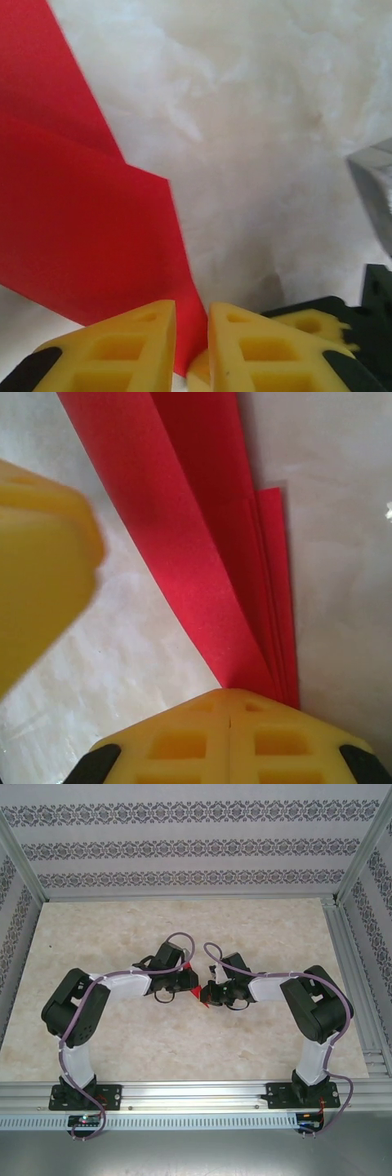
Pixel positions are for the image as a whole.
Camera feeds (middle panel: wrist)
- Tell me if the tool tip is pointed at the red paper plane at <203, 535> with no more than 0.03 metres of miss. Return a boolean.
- False
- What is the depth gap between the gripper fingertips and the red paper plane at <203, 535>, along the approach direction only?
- Looks like 0.8 centimetres.
